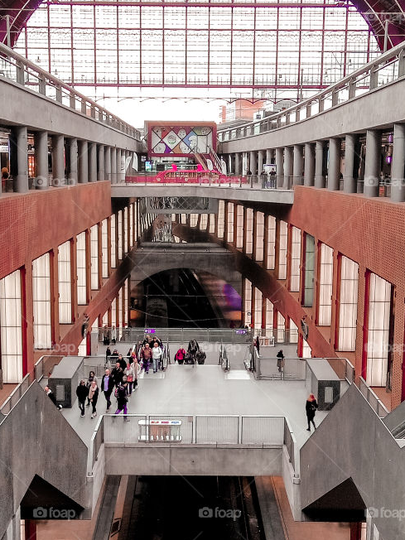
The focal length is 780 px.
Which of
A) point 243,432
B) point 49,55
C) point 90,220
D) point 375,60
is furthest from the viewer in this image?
point 49,55

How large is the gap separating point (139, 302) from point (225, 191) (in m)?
23.6

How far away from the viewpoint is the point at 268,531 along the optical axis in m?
24.1

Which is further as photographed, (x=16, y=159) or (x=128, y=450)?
(x=16, y=159)

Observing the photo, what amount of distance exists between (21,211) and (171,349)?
9.59m

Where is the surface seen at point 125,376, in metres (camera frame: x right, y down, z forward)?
(-1.96, 2.72, 19.87)

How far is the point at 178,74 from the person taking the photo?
63163 mm

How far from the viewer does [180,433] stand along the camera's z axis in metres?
16.7

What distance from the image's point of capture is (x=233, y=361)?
2478 cm

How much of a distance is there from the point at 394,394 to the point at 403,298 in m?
2.65

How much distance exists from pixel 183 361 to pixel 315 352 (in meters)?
5.45

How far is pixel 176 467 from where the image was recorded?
55.3 feet

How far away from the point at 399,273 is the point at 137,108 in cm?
5007

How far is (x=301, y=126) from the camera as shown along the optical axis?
32.0 m

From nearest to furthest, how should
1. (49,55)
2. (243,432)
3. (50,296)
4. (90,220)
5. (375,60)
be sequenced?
(243,432)
(375,60)
(50,296)
(90,220)
(49,55)

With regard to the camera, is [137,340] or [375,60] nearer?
[375,60]

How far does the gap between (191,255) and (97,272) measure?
2256 cm

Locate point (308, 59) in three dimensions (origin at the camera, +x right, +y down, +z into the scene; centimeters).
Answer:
(844, -1673, 6297)

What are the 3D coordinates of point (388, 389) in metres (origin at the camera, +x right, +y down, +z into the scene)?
(4.71, 3.04, 19.75)

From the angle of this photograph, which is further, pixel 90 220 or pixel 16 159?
pixel 90 220

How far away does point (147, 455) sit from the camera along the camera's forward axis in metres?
16.9

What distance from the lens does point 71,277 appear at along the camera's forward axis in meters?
28.1

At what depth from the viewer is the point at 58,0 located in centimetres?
6099
